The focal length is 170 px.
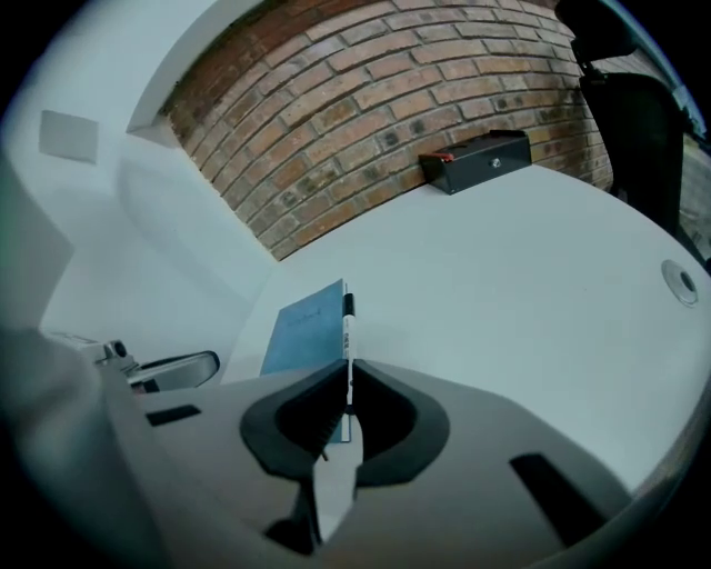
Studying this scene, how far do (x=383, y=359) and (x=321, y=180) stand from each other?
455mm

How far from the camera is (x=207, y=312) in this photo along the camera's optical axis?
31.6 cm

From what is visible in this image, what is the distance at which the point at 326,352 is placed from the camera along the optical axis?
182 millimetres

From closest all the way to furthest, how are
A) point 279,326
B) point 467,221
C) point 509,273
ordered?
1. point 509,273
2. point 467,221
3. point 279,326

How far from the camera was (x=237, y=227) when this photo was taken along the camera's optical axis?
1.524 feet

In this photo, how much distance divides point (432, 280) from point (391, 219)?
217 millimetres

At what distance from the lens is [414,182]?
0.417 meters

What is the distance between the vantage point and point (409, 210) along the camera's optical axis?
348 mm

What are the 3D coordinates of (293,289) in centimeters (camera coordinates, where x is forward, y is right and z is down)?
(36.3, -13.5, 2.0)

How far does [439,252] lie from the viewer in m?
0.215

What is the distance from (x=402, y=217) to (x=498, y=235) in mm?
198

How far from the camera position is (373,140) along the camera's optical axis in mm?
353

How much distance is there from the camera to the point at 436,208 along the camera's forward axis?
0.985 ft

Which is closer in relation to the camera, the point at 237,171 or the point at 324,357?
the point at 324,357

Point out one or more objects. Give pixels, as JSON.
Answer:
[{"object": "pen", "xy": [347, 328]}]

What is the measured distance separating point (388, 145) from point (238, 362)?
0.607 m

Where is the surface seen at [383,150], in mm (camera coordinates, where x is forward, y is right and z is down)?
(368, 76, -336)

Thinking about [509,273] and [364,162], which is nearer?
[509,273]
